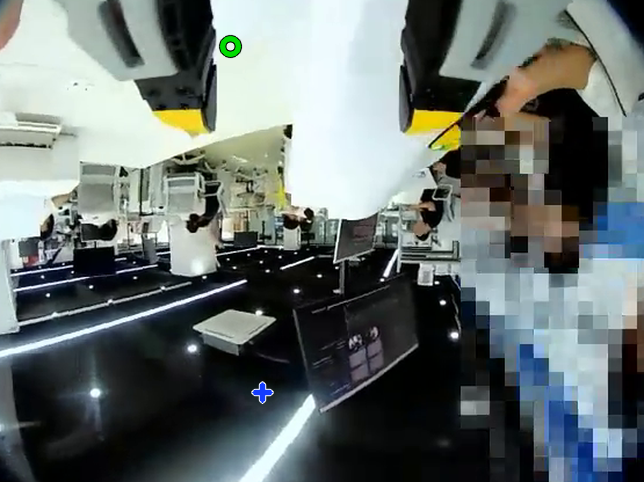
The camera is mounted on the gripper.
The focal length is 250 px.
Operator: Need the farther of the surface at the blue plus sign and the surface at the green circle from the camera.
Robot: The surface at the blue plus sign is the farther one.
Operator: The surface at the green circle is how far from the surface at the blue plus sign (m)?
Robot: approx 2.92 meters
